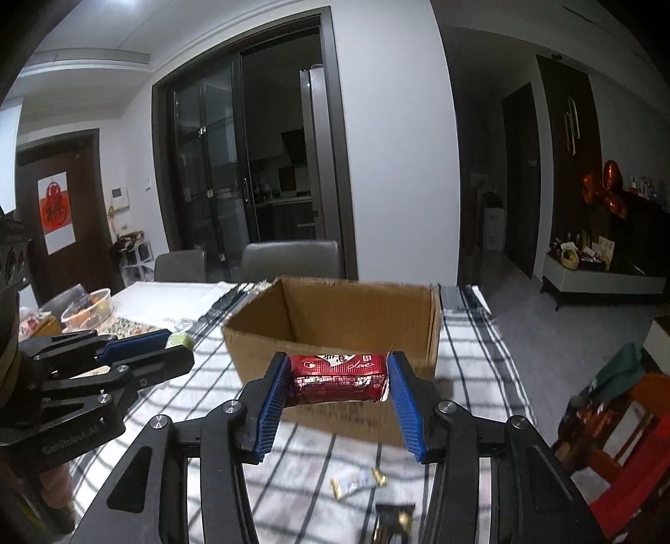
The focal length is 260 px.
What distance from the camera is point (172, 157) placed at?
1.571 metres

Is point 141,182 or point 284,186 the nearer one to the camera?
point 141,182

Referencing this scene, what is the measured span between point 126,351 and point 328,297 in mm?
280

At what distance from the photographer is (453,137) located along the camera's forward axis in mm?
1066

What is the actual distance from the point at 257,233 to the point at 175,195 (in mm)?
878

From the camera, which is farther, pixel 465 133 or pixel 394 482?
pixel 465 133

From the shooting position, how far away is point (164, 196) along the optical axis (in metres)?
1.653

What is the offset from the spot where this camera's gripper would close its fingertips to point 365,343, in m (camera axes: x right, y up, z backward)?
(0.039, -0.047, -0.254)

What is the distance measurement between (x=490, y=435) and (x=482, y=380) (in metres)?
0.336

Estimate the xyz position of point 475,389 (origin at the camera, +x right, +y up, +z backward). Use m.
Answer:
(0.202, -0.151, -0.324)

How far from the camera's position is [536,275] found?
204.9 cm

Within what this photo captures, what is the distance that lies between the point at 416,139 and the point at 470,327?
1.073 m

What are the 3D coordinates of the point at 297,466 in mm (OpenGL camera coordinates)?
(-49, -212, -252)

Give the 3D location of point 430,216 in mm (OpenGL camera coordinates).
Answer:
(488, 387, -1286)

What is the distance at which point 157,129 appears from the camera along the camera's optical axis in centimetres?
139.3

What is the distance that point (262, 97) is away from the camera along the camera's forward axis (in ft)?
9.712

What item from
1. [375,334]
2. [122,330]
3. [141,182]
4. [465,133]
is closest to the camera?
[375,334]

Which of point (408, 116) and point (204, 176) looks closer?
point (408, 116)

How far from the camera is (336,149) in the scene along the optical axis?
1.246 meters

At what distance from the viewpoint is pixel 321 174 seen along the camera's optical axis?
1.514 metres

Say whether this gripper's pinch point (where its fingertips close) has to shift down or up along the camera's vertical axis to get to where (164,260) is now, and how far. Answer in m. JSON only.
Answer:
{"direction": "up", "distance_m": 0.157}

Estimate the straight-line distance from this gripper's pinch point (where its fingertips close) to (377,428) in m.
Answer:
0.175

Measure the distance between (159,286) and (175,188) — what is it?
126.1 centimetres

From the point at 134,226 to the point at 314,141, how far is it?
1.814 meters

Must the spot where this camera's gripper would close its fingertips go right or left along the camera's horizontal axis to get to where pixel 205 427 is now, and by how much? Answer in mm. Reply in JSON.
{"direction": "left", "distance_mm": 42}

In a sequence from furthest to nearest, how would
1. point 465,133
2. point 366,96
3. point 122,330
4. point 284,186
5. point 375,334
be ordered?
point 284,186, point 465,133, point 366,96, point 122,330, point 375,334

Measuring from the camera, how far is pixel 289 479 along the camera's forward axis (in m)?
0.234
